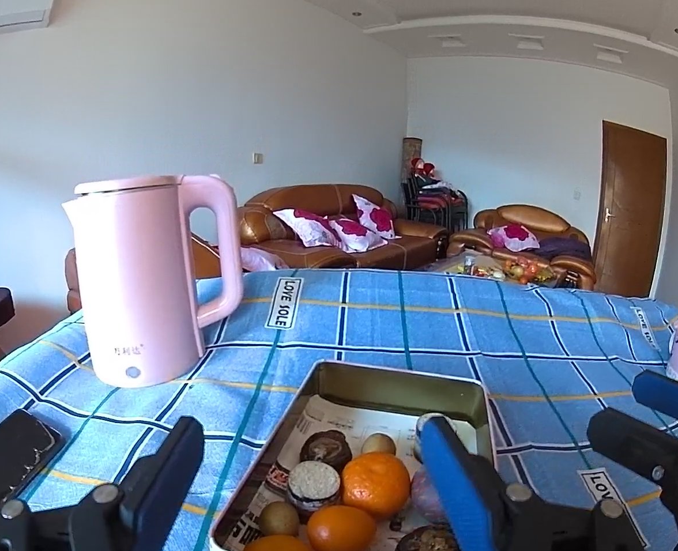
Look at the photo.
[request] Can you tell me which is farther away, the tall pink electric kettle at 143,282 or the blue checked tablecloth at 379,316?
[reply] blue checked tablecloth
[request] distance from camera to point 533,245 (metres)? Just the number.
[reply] 3.13
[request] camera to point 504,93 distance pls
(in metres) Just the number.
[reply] 3.64
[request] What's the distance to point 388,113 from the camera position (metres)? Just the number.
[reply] 4.11
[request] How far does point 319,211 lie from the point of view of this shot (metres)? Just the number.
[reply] 2.92
